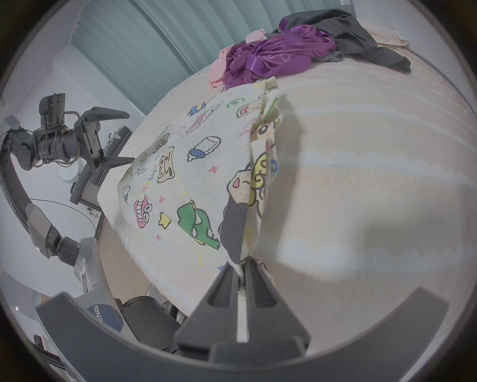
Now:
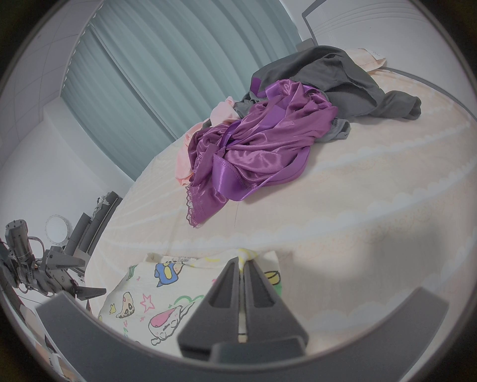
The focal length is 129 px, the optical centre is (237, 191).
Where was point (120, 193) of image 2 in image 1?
[132, 127]
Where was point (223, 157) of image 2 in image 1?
[254, 59]
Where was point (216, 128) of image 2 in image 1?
[250, 43]
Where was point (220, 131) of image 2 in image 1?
[253, 45]
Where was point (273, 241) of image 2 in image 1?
[281, 89]
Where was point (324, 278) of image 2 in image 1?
[308, 97]
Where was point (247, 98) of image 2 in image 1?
[275, 31]
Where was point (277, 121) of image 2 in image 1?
[292, 41]
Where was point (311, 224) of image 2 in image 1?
[304, 83]
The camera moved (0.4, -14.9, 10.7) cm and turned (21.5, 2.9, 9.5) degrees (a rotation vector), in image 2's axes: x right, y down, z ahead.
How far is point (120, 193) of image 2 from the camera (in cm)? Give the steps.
In image 1: (132, 127)
Lens distortion: too large to triangulate
Estimated depth ≈ 192.3 cm
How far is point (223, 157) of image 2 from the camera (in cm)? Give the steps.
In image 1: (254, 59)
Lens distortion: too large to triangulate
Estimated depth ≈ 19.8 cm
